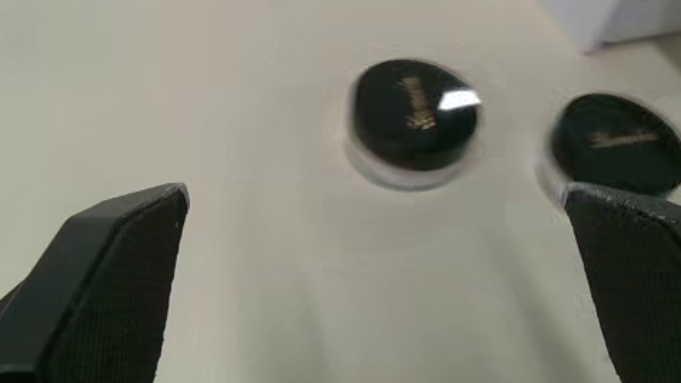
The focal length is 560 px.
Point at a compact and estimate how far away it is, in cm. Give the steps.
Location: (413, 115)
Endpoints: (414, 60), (414, 189)
Span in pixels = 189 - 60 = 129 px
True span ~ 5.6 cm
Depth = focal length * true span / span in pixels = 560 * 5.6 / 129 = 24.3 cm
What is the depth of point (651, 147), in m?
0.22
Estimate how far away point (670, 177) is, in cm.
21.6
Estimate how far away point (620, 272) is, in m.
0.09
